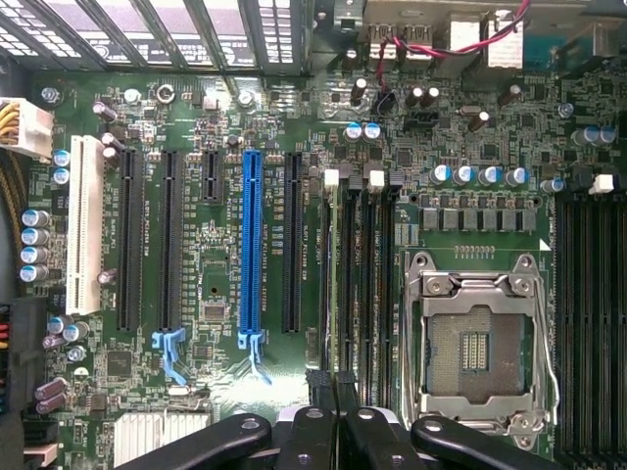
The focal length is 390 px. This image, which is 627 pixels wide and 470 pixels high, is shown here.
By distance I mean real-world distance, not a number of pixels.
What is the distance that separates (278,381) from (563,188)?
18.2 cm

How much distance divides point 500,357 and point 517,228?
6.9cm

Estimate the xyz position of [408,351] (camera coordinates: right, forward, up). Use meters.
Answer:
(0.049, 0.199, -0.058)

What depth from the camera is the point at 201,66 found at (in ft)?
0.641

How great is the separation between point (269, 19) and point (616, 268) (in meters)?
0.213

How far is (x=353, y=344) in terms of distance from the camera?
199mm

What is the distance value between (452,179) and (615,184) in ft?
0.260

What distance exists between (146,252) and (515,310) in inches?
7.58

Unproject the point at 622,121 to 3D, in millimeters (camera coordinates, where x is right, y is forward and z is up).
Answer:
(171, 210, 65)

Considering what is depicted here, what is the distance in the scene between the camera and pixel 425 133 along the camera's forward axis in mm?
206

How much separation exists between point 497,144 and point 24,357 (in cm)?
25.9

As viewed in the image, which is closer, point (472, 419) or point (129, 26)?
point (129, 26)

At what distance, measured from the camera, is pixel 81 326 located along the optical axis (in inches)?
7.65

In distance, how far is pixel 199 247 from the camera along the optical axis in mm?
200

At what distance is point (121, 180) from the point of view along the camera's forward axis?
19.3 centimetres

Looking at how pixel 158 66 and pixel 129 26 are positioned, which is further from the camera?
pixel 158 66

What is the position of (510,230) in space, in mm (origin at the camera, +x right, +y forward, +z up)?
(106, 204, 5)

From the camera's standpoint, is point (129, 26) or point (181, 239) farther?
point (181, 239)

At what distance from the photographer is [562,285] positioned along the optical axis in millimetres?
204

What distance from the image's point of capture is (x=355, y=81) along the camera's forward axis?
0.672 ft

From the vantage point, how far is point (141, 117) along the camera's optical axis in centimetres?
20.0
